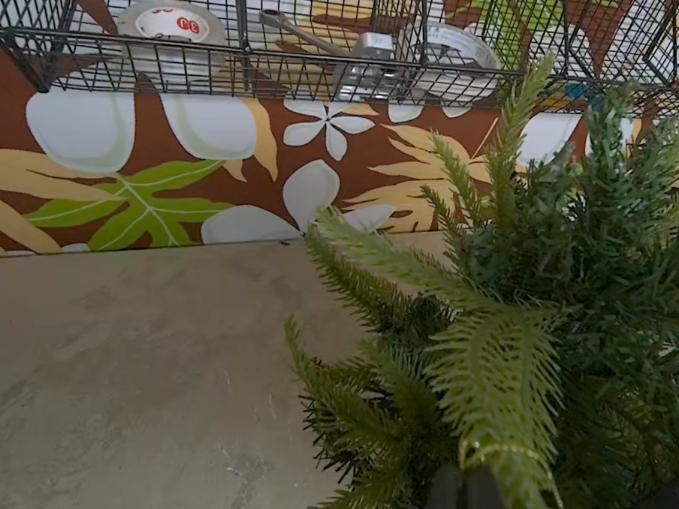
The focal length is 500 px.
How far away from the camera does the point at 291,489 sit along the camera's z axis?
471 millimetres

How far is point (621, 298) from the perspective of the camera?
198 mm

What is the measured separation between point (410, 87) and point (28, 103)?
33.9cm

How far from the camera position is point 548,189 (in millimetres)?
190

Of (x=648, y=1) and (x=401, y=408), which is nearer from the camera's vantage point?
(x=401, y=408)

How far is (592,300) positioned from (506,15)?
371 millimetres

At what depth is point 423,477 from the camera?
0.254m

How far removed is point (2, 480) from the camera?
470 millimetres

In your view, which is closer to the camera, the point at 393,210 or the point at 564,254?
the point at 564,254

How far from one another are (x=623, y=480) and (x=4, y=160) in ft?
1.838

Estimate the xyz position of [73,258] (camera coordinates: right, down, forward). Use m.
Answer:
(-0.261, 0.000, 0.604)

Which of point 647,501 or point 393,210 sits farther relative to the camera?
point 393,210

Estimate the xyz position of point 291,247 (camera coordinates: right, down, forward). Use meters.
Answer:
(-0.051, -0.010, 0.642)

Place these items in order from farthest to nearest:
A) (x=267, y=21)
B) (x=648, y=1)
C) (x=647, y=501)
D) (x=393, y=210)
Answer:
1. (x=393, y=210)
2. (x=648, y=1)
3. (x=267, y=21)
4. (x=647, y=501)

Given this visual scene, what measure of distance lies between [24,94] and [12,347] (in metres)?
0.209

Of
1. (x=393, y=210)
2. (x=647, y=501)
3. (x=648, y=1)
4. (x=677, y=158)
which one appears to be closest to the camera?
(x=647, y=501)

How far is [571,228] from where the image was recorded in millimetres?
197

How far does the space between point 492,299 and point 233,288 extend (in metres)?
0.441

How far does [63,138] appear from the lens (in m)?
0.528

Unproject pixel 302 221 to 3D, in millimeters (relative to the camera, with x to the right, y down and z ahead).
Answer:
(-39, -40, 653)

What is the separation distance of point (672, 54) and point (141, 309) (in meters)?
0.641

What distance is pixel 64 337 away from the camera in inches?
21.57

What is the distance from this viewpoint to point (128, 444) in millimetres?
489
